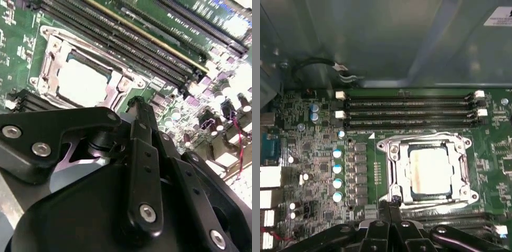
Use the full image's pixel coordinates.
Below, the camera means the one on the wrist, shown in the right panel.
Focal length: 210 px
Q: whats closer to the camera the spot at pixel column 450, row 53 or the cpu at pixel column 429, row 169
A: The spot at pixel column 450, row 53
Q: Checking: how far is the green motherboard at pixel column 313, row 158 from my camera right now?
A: Approx. 0.207 m
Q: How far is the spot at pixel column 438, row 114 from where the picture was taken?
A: Approx. 0.233 m
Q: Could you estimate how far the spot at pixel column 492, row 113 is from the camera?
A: Approx. 0.245 m
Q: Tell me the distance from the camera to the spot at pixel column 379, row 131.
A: Approx. 0.222 m
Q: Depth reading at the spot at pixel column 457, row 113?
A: Approx. 0.235 m
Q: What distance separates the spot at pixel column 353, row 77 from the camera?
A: Approx. 0.206 m
